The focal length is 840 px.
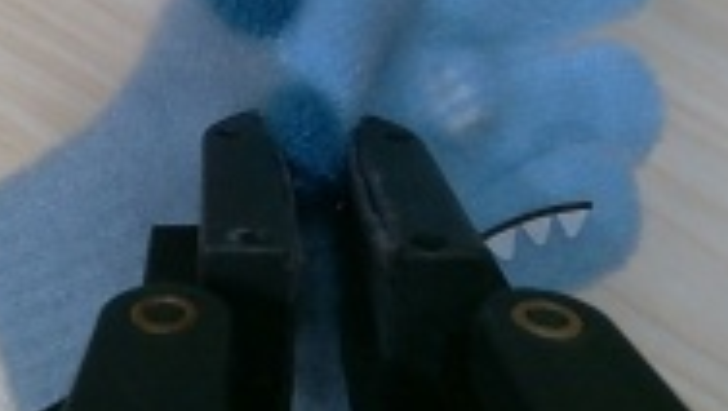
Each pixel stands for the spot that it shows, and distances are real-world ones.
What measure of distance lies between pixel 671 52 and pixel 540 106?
96 mm

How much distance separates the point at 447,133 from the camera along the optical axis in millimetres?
101

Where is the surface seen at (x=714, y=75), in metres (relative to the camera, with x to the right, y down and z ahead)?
(0.072, -0.028, 0.189)

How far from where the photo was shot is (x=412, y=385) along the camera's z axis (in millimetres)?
74

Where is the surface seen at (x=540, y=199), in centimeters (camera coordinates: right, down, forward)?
(2.0, -0.1, 10.6)

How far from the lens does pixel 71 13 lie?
0.175m

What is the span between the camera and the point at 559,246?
0.354ft

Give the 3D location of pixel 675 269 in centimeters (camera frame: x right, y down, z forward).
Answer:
(6.1, 1.2, 18.5)

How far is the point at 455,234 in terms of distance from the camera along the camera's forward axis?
7.3 cm

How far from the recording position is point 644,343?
0.183 meters

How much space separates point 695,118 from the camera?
0.617 ft

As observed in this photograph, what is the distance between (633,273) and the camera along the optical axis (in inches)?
7.24

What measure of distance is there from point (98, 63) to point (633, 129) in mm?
113

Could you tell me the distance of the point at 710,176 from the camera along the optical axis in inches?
7.38

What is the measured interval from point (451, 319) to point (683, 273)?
12.6 cm
